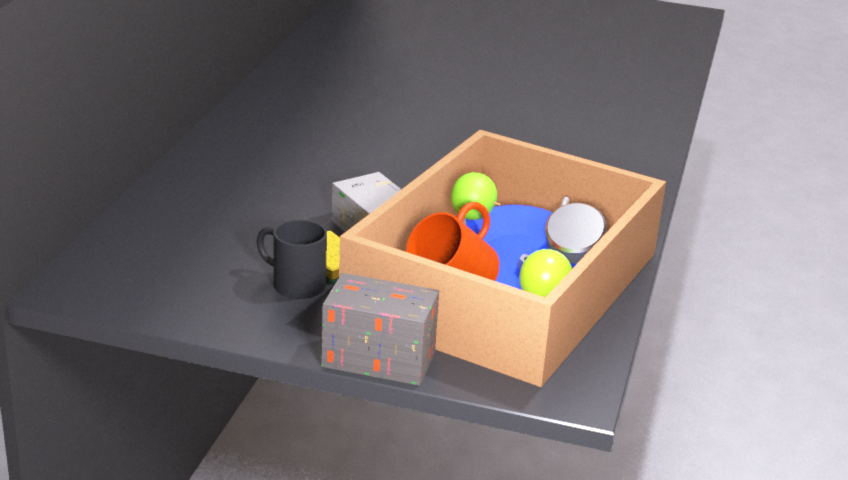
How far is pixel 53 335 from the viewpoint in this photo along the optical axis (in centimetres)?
194.4

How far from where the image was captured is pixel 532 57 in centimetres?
266.1

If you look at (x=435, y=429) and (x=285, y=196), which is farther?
(x=435, y=429)

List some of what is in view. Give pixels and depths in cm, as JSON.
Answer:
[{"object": "can", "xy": [574, 230], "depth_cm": 187.7}]

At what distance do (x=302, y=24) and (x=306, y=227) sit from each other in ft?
3.200

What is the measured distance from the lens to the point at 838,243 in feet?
11.639

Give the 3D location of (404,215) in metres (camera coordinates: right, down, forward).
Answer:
(-0.027, -0.034, 1.885)

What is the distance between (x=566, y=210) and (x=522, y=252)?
0.283 feet

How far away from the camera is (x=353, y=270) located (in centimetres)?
177.4

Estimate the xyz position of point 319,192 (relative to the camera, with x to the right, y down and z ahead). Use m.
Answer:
(-0.163, -0.074, 2.122)

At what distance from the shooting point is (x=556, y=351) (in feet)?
5.625

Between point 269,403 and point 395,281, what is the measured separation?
1.141 m

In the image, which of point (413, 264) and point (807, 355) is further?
point (807, 355)

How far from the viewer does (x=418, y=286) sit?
1712mm

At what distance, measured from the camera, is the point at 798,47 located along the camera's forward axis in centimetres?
478.2

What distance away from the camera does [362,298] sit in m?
1.681

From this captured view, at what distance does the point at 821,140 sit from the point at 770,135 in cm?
15.2

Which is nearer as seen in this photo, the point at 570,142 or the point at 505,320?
the point at 505,320
